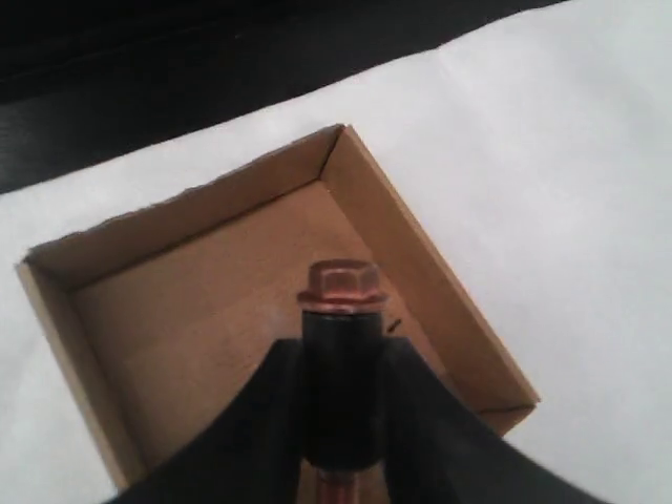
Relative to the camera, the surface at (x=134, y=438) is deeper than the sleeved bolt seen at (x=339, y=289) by 97 millimeters.
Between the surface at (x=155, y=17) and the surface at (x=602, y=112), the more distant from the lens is the surface at (x=602, y=112).
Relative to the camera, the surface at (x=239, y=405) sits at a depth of 86 millimeters.
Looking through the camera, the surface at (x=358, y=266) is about 109 millimeters away.
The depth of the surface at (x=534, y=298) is 262 millimeters.
